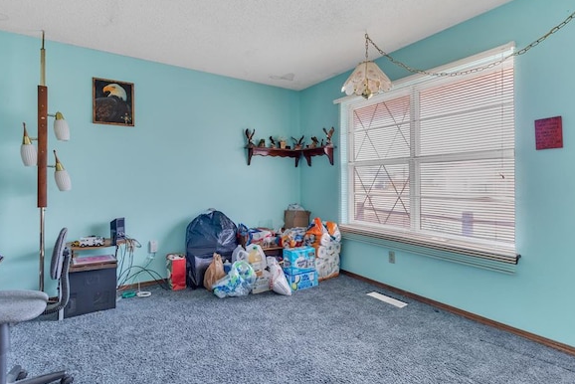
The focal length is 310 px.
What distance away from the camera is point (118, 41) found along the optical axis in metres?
2.92

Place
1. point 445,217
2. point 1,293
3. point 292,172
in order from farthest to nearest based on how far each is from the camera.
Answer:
point 292,172 > point 445,217 > point 1,293

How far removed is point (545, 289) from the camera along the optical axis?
222cm

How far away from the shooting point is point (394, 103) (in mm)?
3364

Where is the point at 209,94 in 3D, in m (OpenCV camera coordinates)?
(-0.97, -1.21, 3.80)

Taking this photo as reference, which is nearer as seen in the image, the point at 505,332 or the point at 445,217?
the point at 505,332

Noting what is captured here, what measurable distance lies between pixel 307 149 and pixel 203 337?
2738 millimetres

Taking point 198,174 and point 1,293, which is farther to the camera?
point 198,174

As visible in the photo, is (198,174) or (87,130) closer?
(87,130)

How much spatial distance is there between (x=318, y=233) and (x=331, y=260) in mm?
371

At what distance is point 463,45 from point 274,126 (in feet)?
7.97

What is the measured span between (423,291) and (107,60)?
155 inches

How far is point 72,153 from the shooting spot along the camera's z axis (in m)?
3.00

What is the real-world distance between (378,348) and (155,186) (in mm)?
2724

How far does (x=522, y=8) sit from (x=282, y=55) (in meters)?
2.06

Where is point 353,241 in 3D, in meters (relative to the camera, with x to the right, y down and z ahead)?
(0.79, 0.59, 3.73)

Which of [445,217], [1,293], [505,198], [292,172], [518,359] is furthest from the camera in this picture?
[292,172]

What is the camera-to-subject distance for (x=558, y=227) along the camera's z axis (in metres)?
2.16

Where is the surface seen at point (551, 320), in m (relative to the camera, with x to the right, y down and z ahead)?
(1.84, 0.90, 2.19)

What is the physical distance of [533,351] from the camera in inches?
84.0

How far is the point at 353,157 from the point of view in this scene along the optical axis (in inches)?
152

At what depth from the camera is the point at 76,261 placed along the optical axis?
2.74 metres

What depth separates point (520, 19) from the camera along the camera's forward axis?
2.33 meters
